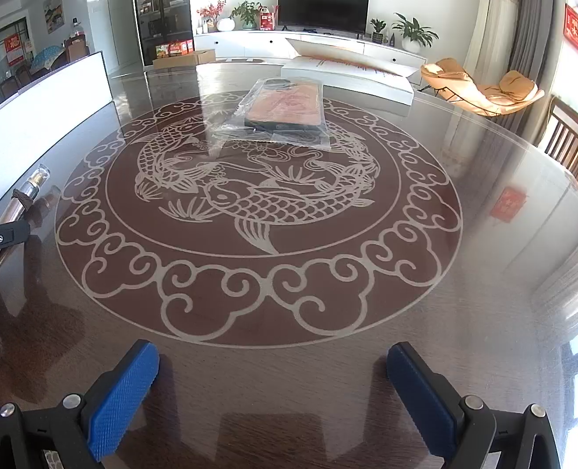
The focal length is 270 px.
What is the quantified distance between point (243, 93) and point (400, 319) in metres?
0.336

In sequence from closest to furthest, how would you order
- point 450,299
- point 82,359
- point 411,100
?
point 82,359
point 450,299
point 411,100

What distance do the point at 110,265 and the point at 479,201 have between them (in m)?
0.293

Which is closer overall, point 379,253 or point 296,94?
point 379,253

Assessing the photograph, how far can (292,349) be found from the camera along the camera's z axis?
11.2 cm

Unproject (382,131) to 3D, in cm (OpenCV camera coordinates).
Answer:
(10.2, -11.4, 27.0)

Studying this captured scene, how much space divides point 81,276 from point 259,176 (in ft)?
0.461

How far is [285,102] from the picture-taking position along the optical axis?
0.894 ft

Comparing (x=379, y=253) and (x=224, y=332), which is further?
(x=379, y=253)

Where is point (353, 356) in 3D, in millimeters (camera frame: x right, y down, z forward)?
(30, 54, 111)

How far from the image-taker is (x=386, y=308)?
0.422ft

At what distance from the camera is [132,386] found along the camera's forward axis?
0.244 ft

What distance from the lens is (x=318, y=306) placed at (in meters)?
0.128

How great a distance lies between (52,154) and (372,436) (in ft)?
1.417

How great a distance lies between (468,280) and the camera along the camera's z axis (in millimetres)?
144

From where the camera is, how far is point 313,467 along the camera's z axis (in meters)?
0.077

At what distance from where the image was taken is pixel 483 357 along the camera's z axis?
0.109m

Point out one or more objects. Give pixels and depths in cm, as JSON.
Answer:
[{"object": "plastic bag", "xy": [284, 109], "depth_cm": 25.7}, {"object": "round fish-pattern table", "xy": [487, 271], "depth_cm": 14.9}, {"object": "flat white box", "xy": [350, 74], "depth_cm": 35.7}]
